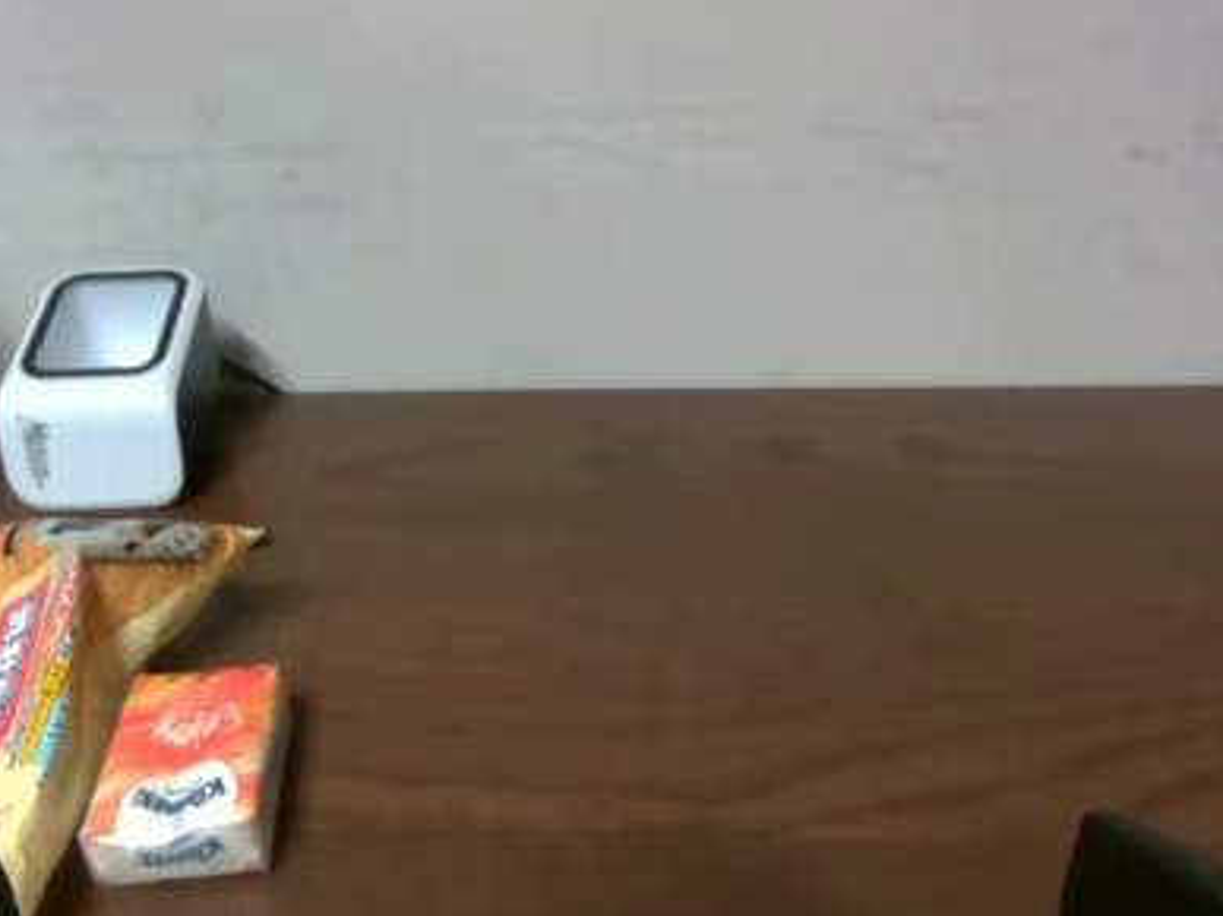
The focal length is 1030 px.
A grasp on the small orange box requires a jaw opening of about 5.3 centimetres.
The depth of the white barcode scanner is 47.6 centimetres.
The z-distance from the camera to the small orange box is 28.8 centimetres.
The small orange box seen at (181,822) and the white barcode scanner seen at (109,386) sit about 26.1 centimetres from each other.
